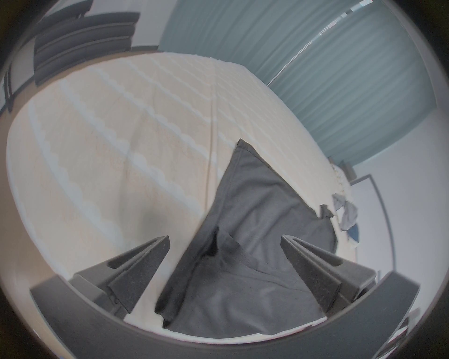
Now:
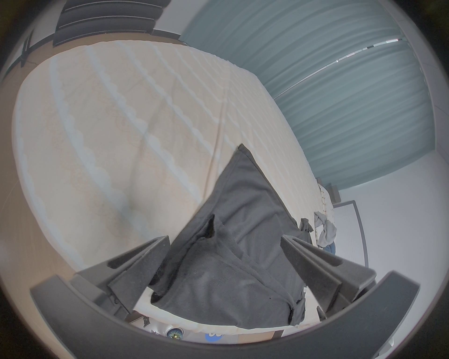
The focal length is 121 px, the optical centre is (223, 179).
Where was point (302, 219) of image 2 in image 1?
[321, 206]
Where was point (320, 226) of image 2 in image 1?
[341, 209]
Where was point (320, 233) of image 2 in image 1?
[341, 216]
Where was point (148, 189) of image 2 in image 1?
[140, 214]
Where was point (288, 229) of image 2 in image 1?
[308, 220]
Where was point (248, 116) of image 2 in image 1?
[243, 108]
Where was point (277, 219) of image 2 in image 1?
[294, 214]
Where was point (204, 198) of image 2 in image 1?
[206, 210]
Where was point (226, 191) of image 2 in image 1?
[230, 196]
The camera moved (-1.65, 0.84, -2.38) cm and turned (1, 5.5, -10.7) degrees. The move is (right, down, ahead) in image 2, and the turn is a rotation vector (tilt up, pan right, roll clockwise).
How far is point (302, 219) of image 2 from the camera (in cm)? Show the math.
Same point in image 1: (321, 206)
Lens distortion: too large to triangulate
Estimated depth ~ 43.3 cm
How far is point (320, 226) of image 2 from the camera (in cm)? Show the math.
Same point in image 1: (341, 209)
Lens distortion: too large to triangulate
Estimated depth ~ 60.6 cm
